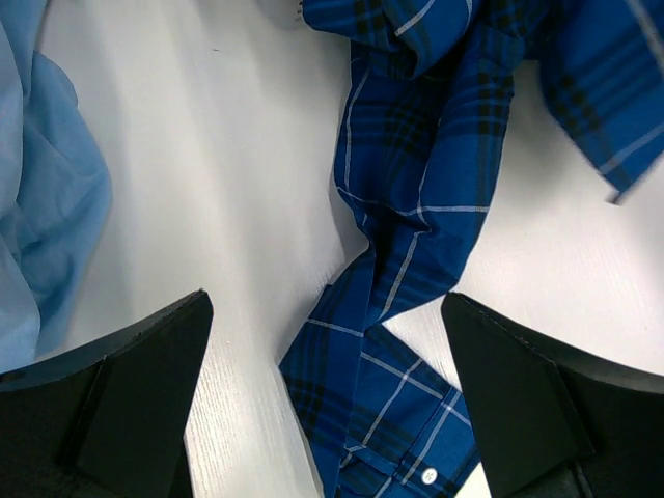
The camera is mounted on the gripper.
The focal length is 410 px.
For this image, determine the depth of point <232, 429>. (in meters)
0.296 m
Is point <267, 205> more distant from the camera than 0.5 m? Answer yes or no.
no
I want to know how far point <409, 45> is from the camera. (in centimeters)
25.2 cm
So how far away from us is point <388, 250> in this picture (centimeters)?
28.4 cm
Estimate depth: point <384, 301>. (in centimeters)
28.0 cm
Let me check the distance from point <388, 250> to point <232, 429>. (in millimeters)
173 mm
